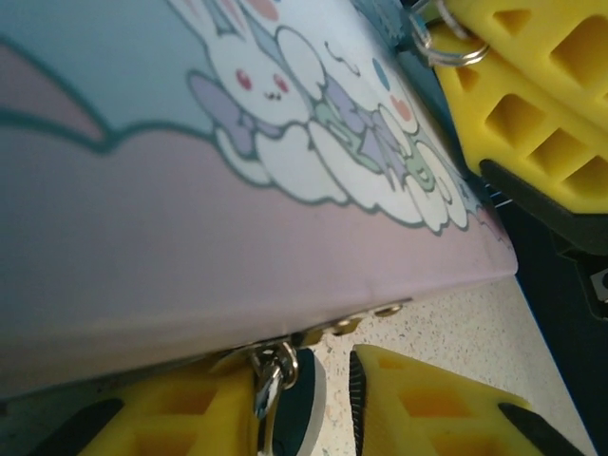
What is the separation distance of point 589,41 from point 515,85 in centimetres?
1.4

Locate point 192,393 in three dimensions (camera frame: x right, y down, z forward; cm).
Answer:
(-2.1, 3.1, 6.9)

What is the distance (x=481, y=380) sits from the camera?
0.26 metres

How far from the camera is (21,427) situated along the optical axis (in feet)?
0.23

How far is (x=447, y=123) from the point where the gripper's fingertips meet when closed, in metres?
0.07

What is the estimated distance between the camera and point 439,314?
0.24 meters

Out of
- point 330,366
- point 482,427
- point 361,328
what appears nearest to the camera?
point 482,427

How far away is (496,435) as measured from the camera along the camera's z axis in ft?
0.18

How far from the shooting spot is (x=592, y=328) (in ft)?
1.65

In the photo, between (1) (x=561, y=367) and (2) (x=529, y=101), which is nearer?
(2) (x=529, y=101)

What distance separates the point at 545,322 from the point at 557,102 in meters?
0.57

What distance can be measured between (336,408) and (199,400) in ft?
0.27

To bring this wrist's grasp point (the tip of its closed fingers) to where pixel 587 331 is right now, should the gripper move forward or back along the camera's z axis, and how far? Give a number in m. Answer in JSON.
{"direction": "forward", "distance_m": 0.413}

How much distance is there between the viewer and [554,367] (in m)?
0.46

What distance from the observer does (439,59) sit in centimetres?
7.9

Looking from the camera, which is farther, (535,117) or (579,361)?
(579,361)

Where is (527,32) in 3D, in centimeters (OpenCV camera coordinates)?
(4.2, -3.7, 6.9)

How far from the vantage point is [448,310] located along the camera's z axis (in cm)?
26.3

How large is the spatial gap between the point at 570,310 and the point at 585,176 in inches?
21.59

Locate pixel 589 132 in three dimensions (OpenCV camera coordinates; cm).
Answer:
(6.0, -2.0, 7.6)

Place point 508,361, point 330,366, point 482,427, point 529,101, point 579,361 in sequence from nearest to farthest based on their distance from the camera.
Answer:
point 482,427 < point 529,101 < point 330,366 < point 508,361 < point 579,361

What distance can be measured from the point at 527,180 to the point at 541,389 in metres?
0.38

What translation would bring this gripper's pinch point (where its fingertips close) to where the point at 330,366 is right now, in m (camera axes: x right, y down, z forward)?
(0.009, 0.019, 0.049)

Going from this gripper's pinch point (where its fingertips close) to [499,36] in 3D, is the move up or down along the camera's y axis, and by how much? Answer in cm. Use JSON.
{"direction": "up", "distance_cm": 7.2}

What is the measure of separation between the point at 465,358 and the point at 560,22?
0.760 ft

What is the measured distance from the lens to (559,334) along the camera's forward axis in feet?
1.72
